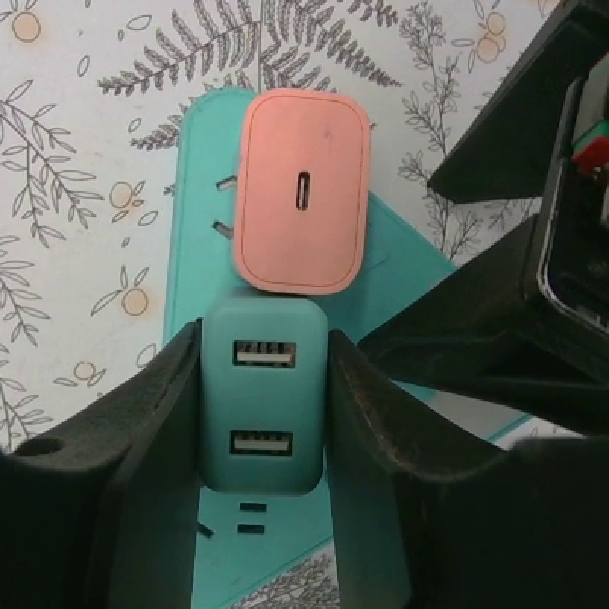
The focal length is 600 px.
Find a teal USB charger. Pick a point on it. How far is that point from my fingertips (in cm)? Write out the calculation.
Where the fingertips would meet: at (266, 340), depth ≈ 14.9 cm
Teal USB charger: at (263, 410), depth ≈ 11.8 cm
Ahead = object depth - fingertip depth = 11.8 - 14.9 = -3.1 cm
Right of the fingertips ≈ 0.0 cm
Down from the fingertips ≈ 1.0 cm
Straight-line distance = √(ahead² + right² + down²) = √((-3.1)² + 0.0² + 1.0²) = 3.3 cm
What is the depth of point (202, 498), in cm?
16.4
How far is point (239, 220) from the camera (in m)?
0.12
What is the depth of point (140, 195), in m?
0.19
